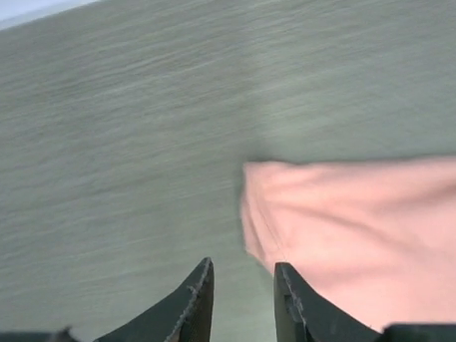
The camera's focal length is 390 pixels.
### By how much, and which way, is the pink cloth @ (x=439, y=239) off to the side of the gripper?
For the fingers to line up with the pink cloth, the hand should shift 5.8 inches to the right.

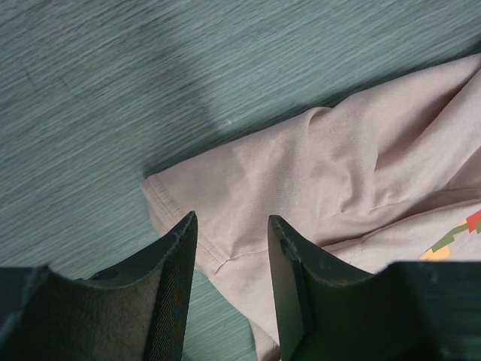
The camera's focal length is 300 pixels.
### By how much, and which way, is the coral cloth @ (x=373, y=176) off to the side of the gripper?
For the fingers to line up with the coral cloth, the hand should shift 3.5 inches to the right.

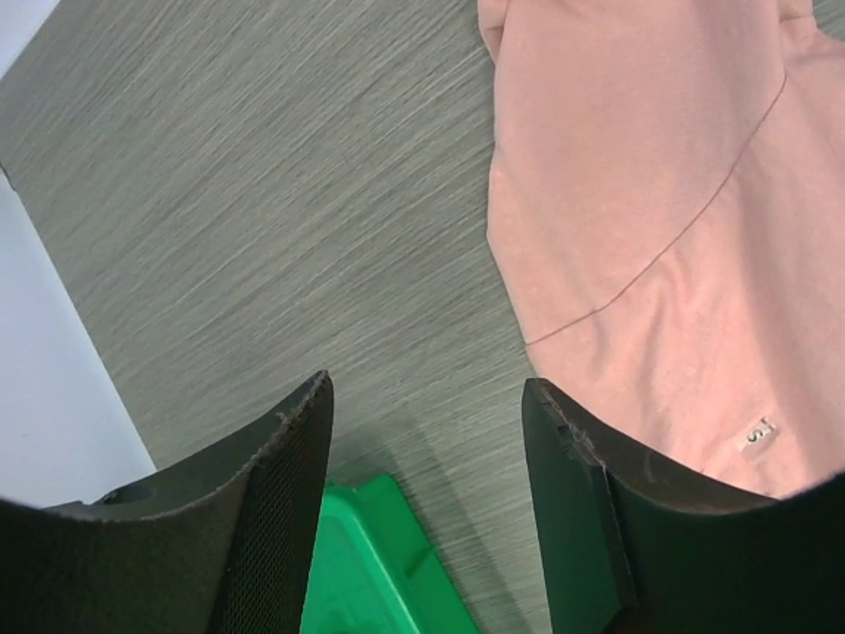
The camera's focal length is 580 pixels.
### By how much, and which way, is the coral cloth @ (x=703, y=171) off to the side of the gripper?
For the fingers to line up with the coral cloth @ (x=703, y=171), the hand should shift 4.7 inches to the right.

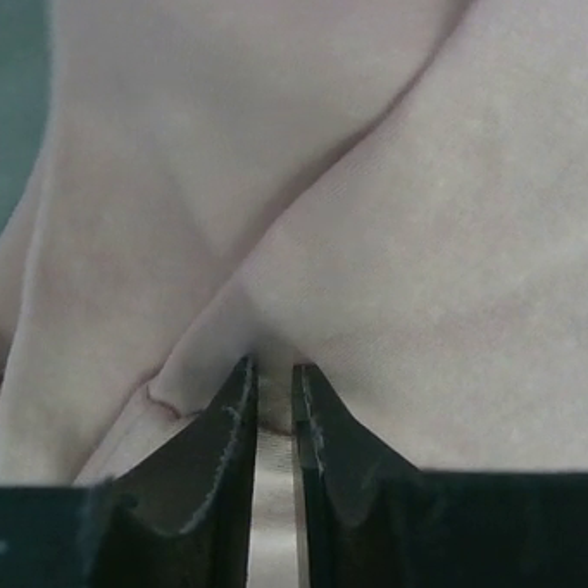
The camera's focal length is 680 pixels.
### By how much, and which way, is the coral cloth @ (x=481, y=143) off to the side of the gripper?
For the fingers to line up with the coral cloth, the hand should shift 1.5 inches to the right.

